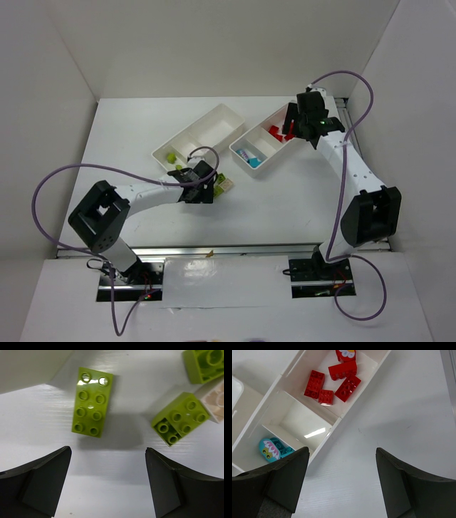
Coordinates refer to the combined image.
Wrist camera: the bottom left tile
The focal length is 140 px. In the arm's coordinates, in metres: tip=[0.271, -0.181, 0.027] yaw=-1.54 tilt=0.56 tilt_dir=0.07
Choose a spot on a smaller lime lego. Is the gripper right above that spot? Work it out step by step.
Smaller lime lego: at (182, 418)
Going straight down, the gripper lands at: (107, 444)
Error right in the image ≈ 0.071 m
Error up in the image ≈ 0.038 m
Image right, in the arm's axes = (cos(yaw), sin(yaw)) = (cos(-1.54), sin(-1.54)) = (0.031, -1.000)
Image up, in the arm's axes = (-sin(yaw), cos(yaw)) = (1.000, 0.031)
Move = error right × image right + error up × image up = 0.071 × (0.031, -1.000) + 0.038 × (1.000, 0.031) = (0.040, -0.070) m
Goal = tip + move = (0.271, -0.181) + (0.040, -0.070) = (0.311, -0.251) m
Length of the move = √(0.040² + (-0.070)²) = 0.081 m
Lined up (within 0.02 m)? 0.081 ≥ 0.02, so no
